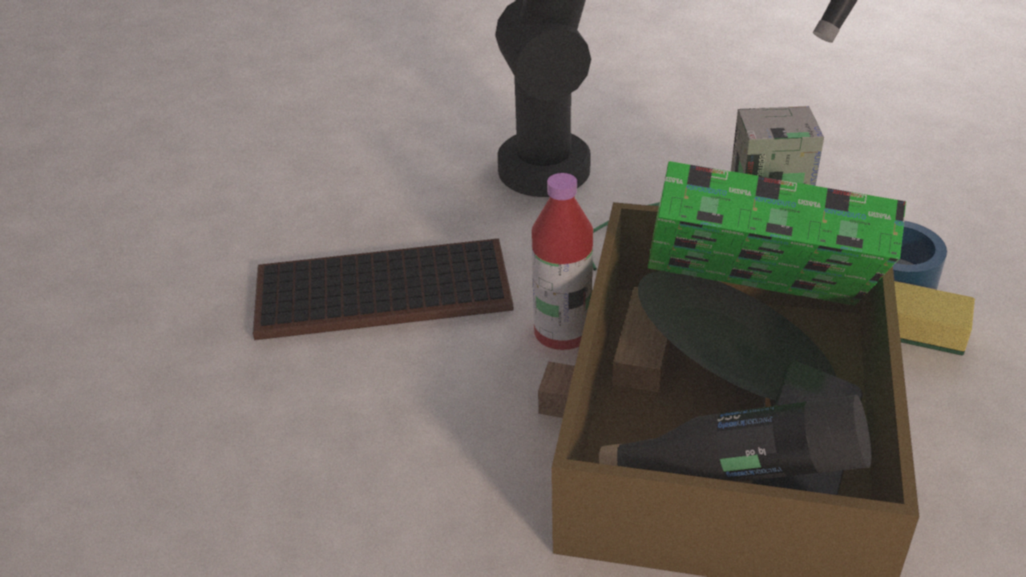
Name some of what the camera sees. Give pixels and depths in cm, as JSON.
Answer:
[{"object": "block", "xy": [555, 389], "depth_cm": 110.6}, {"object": "sponge", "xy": [934, 318], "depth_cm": 116.3}]

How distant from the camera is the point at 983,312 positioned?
1227 millimetres

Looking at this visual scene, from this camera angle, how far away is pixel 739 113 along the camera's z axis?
119.9cm

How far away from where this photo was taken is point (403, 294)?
1.260m

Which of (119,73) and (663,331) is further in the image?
(119,73)

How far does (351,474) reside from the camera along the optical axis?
3.509 feet

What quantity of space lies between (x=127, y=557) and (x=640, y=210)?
0.638m

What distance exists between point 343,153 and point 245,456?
1.892ft

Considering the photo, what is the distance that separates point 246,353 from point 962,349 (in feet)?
2.605

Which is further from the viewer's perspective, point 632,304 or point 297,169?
point 297,169

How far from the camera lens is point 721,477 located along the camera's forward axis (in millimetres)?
917

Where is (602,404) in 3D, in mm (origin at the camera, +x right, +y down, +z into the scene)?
(94, 122, 1130)

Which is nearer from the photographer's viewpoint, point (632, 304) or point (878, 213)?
point (878, 213)

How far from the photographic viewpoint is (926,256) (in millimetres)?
1275

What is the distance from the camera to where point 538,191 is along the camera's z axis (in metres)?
1.427

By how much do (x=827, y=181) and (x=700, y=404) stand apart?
473mm

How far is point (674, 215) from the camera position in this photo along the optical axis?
1.005 metres

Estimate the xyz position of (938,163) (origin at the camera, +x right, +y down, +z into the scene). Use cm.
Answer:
(58.4, -17.2, 146.9)
